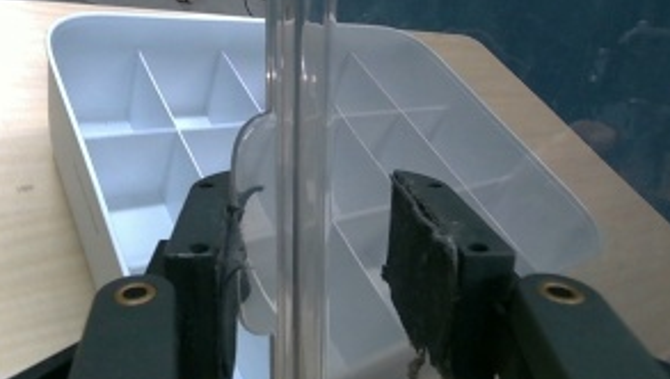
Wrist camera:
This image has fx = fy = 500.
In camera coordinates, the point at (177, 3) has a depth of 151.7 cm.
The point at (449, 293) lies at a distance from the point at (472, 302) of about 0.3 cm.
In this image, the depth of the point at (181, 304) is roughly 7.1 cm.
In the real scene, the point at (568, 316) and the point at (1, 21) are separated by 42.3 cm, point to point.
